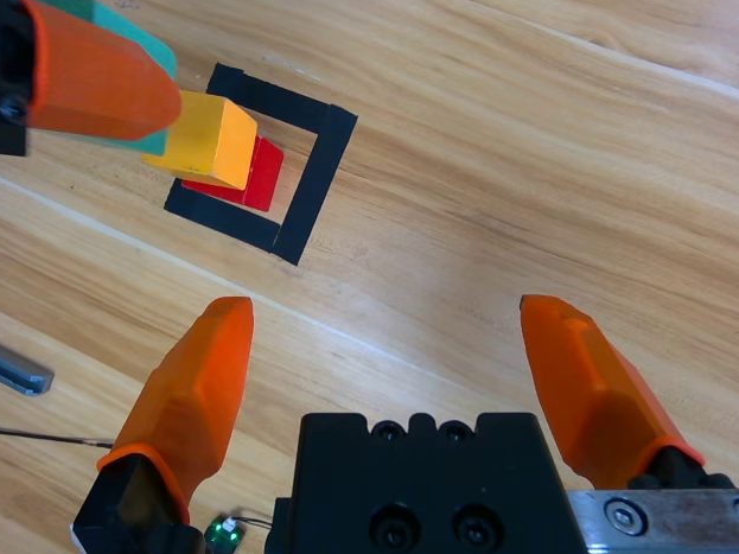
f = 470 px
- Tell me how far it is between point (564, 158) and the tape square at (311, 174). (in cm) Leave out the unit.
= 15.4
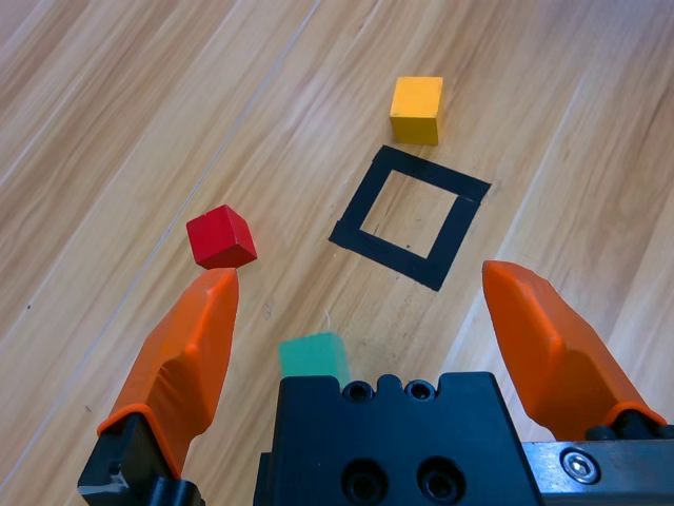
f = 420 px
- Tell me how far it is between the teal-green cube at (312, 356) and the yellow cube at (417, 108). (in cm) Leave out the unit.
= 21.3
